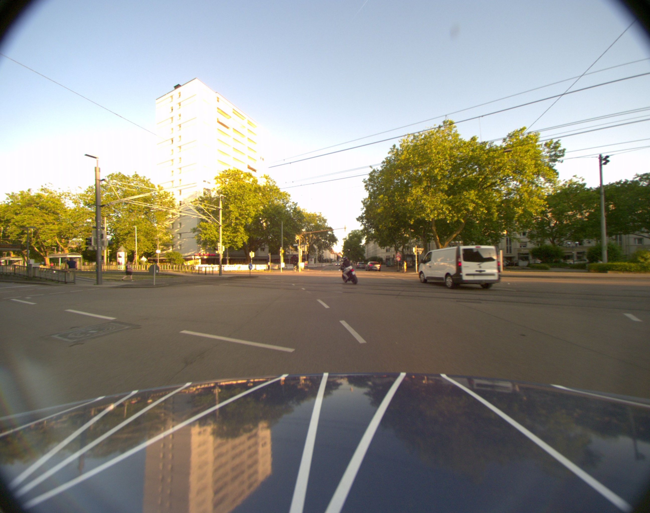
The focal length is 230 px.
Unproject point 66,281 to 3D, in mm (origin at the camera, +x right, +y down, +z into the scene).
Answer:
(-18845, 1616, 16542)

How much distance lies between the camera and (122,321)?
6585mm

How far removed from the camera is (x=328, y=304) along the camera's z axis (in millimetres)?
8170

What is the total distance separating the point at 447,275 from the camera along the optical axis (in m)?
10.7

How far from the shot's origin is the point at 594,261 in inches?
1107

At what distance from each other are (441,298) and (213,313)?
8140 millimetres

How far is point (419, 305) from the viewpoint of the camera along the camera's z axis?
297 inches

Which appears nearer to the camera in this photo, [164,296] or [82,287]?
[164,296]

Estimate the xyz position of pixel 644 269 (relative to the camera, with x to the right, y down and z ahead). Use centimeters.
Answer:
(2869, 91, 2061)

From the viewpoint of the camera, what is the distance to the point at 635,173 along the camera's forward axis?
134ft

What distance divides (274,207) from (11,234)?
6814 centimetres

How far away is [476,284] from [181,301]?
11901mm

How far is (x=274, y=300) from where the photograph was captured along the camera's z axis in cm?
917

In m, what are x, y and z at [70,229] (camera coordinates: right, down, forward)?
(-57.54, -6.62, 51.33)

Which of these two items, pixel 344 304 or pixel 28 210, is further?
pixel 28 210

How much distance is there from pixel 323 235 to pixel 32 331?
2583 inches

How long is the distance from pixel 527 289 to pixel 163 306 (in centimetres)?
1597

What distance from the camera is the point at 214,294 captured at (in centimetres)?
1113

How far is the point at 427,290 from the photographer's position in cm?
1091

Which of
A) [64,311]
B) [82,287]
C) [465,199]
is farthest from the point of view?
[465,199]

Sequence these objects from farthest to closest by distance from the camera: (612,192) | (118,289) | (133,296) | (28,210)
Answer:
(28,210) > (612,192) > (118,289) > (133,296)

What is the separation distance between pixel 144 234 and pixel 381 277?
56136mm

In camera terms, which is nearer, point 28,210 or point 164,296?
point 164,296
